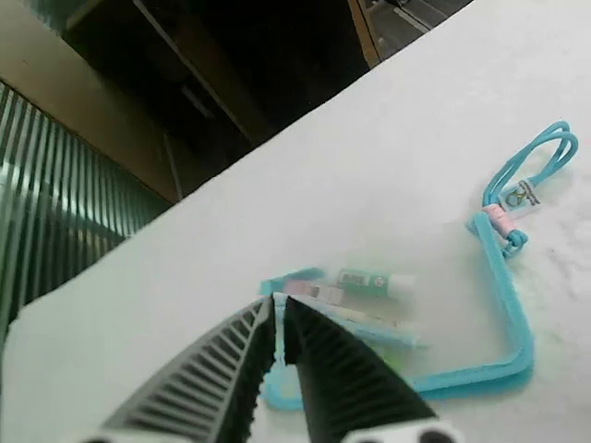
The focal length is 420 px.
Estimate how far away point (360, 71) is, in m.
1.359
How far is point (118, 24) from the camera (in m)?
1.731
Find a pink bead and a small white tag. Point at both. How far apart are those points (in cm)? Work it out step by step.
Pink bead: at (501, 221), depth ~ 33.7 cm
Small white tag: at (518, 198), depth ~ 34.6 cm
Offset in the image plane ~ 2.6 cm
Depth offset = 34.6 - 33.7 = 0.9 cm
Distance = sqrt(offset in the image plane**2 + depth offset**2) = sqrt(2.6**2 + 0.9**2) = 2.8 cm
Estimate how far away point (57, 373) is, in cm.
55.3
